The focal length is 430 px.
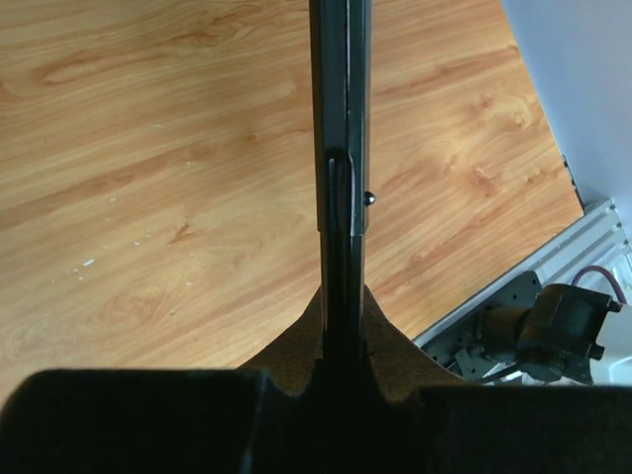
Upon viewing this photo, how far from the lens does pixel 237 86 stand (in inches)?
16.24

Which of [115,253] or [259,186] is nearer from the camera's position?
[115,253]

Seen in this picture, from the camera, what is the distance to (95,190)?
1.179 ft

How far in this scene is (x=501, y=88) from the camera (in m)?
0.548

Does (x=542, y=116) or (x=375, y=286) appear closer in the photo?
(x=375, y=286)

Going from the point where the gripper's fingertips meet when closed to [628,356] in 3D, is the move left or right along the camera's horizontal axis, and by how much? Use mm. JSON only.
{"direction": "right", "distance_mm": 245}

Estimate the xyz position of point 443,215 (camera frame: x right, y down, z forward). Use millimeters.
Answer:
(150, -25, 490)

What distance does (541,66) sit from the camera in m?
0.605

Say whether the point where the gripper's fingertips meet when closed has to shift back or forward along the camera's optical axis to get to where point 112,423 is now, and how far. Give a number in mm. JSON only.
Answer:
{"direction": "back", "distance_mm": 116}

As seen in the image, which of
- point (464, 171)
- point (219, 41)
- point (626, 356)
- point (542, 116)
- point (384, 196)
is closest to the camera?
point (626, 356)

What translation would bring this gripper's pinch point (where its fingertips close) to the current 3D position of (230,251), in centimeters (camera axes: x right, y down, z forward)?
(-8.7, -0.6, 24.6)

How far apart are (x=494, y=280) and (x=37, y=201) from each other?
1.549 ft

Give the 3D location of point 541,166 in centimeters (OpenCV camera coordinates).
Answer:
(31.1, -9.7, 56.3)

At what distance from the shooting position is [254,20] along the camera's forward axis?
426 mm

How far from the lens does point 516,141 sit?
0.549 metres

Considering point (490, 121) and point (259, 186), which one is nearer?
point (259, 186)

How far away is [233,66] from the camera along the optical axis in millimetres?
413

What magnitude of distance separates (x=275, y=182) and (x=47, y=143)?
0.185m

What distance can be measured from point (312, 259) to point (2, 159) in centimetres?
26.1

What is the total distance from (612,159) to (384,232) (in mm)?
391

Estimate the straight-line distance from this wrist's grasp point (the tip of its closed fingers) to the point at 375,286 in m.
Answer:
0.304

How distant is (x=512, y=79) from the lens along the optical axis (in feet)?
1.828

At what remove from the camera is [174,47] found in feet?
1.292

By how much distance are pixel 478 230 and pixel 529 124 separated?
18.2cm

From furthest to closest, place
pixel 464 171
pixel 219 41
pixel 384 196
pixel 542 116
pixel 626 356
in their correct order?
pixel 542 116
pixel 464 171
pixel 384 196
pixel 219 41
pixel 626 356

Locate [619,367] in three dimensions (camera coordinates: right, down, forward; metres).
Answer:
(0.249, 0.108, 0.328)

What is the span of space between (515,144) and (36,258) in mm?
541
